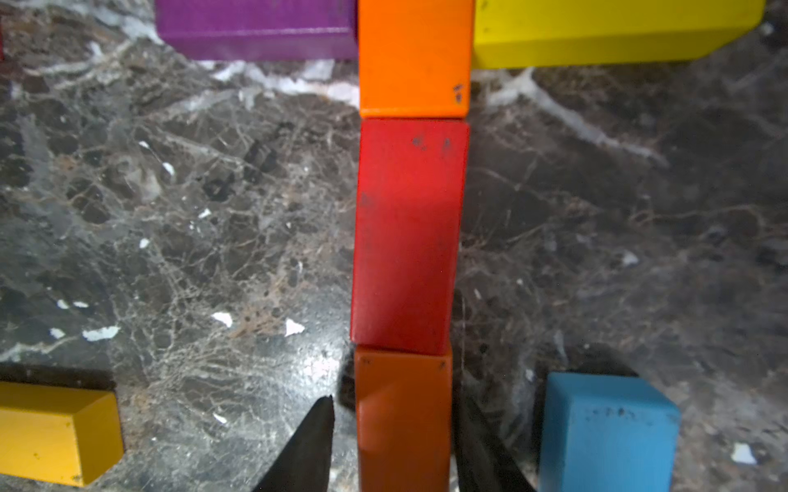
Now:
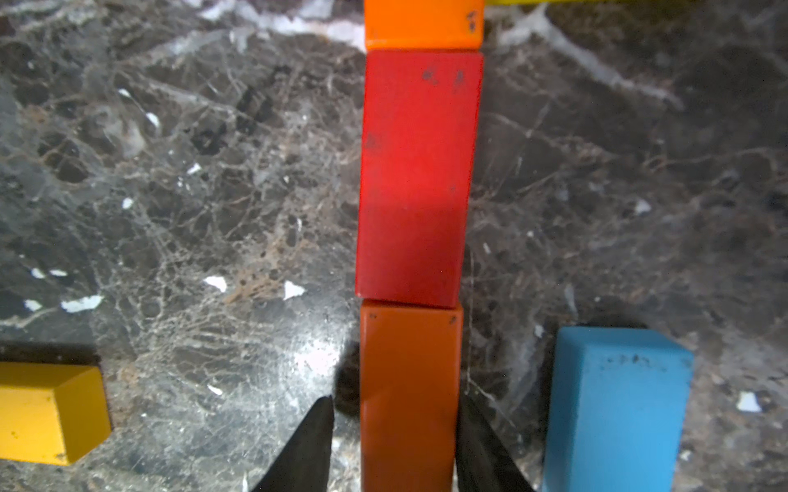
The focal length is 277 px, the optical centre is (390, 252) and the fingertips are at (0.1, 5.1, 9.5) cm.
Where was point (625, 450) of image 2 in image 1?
out of view
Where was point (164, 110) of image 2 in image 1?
[179, 160]
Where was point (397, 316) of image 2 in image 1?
[389, 361]
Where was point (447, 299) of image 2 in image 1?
[437, 347]
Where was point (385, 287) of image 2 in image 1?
[378, 334]
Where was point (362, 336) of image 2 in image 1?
[356, 378]
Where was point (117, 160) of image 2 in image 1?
[136, 205]
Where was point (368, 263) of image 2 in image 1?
[362, 311]
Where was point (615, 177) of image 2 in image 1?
[602, 230]
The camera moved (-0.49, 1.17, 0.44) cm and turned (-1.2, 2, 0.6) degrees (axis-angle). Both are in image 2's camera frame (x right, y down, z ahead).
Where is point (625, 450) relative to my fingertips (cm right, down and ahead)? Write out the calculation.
Match in image 1: out of view, so can't triangulate
Depth by eye: about 7.7 cm
Right of the camera: about 6.6 cm
Down from the camera: about 5.2 cm
From the fingertips = (right, down, depth) - fingertips = (6.6, 5.2, 7.7) - (0.1, 5.1, 9.5) = (6.5, 0.1, -1.8) cm
Is that point where the fingertips would close? no
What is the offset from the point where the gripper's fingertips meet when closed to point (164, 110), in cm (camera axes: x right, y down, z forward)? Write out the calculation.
Match in image 1: (179, 160)
Lens distortion: small
Without the rotation = (179, 160) rotated by (1.2, -2, -0.6) degrees = (161, 153)
Shift in y = 153 - 110 = 43 px
Pixels from centre = 153 - 252 = -99 px
Depth = (focal length * move down - pixels from centre * move ahead) / shift = (277 * 1.17 - (-99) * 0.44) / 43 = (324.09 - (-43.56)) / 43 = 367.65 / 43 = 8.5 cm
Right of the camera: about -7.0 cm
Down from the camera: about -4.1 cm
From the fingertips = (right, down, depth) - fingertips = (-7.0, -4.1, 8.5) - (0.1, 5.1, 9.5) = (-7.1, -9.2, -1.0) cm
Is that point where the fingertips would close? no
